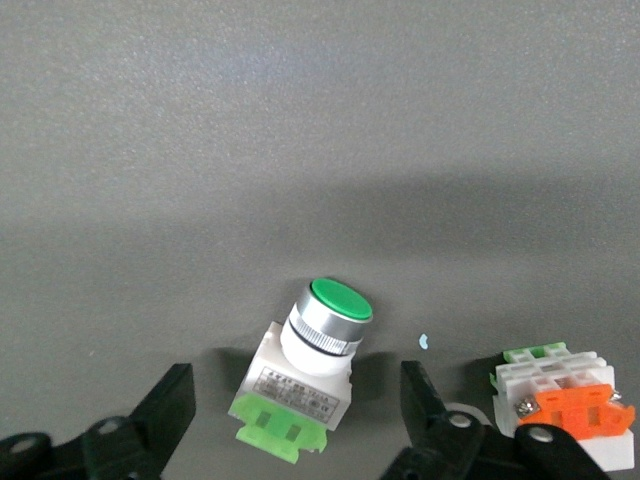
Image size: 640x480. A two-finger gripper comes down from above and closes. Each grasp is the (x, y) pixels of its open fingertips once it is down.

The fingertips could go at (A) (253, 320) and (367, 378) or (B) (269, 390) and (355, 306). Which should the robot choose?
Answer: A

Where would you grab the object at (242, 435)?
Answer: [[239, 319], [376, 384]]

